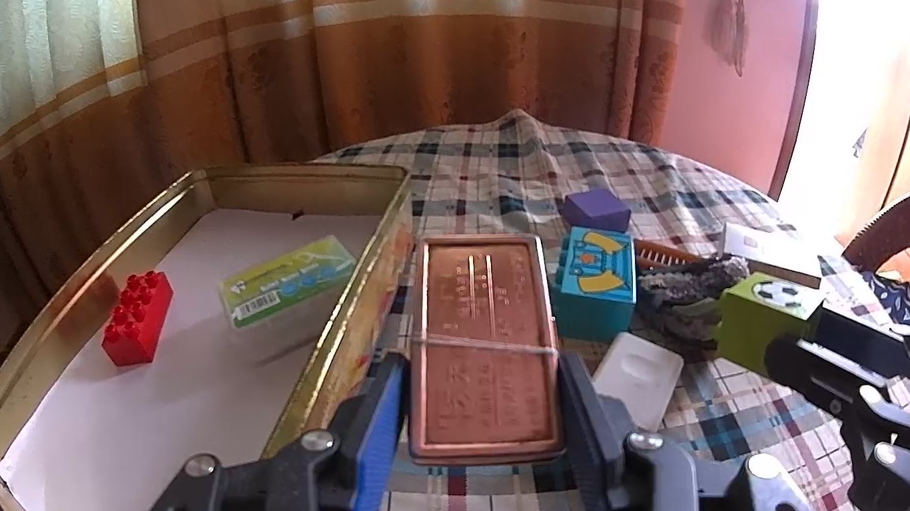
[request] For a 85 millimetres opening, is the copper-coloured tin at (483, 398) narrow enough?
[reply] yes
